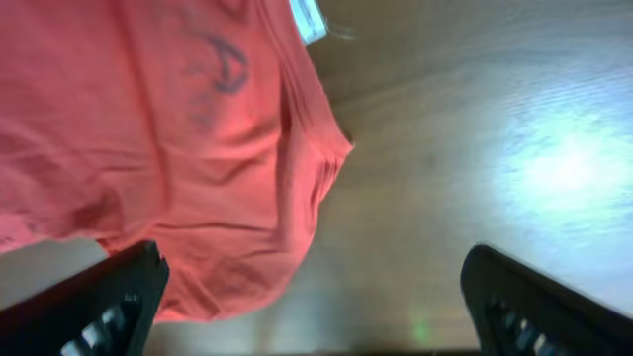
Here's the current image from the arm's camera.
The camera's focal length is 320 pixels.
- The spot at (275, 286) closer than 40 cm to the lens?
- yes
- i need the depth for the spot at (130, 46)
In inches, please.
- 9.1 in
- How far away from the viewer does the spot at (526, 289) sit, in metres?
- 0.075 m
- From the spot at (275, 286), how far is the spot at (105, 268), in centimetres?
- 27.2 cm
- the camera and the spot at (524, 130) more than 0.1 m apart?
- yes
